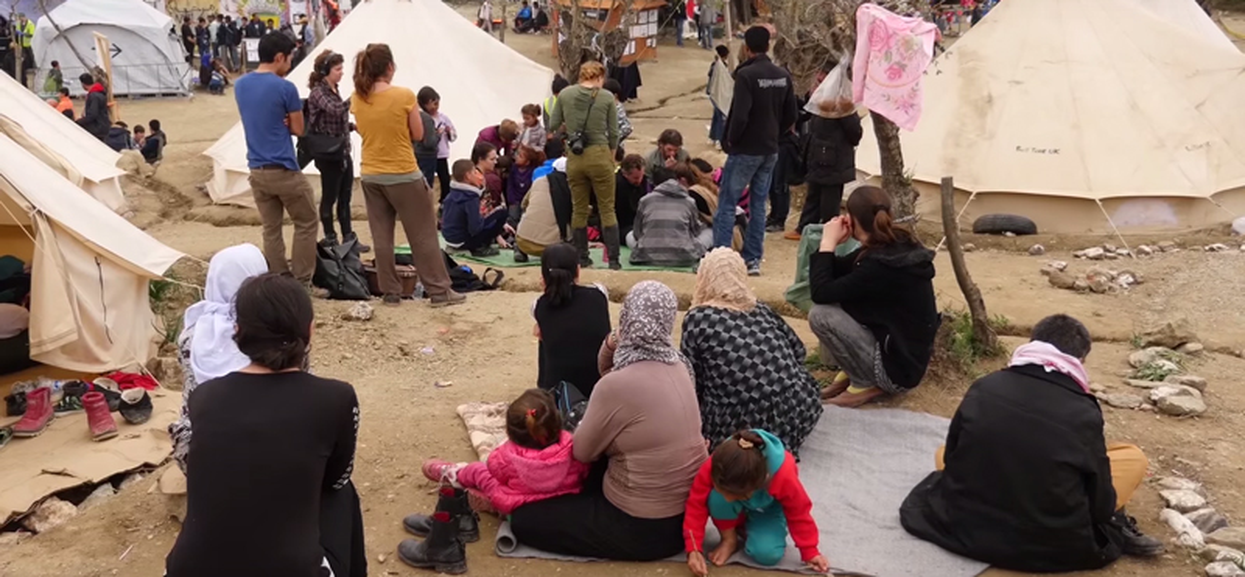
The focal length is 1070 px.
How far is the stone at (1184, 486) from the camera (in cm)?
446.1
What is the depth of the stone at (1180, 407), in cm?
523.4
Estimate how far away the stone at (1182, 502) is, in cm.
425.2
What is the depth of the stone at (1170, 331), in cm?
634.4
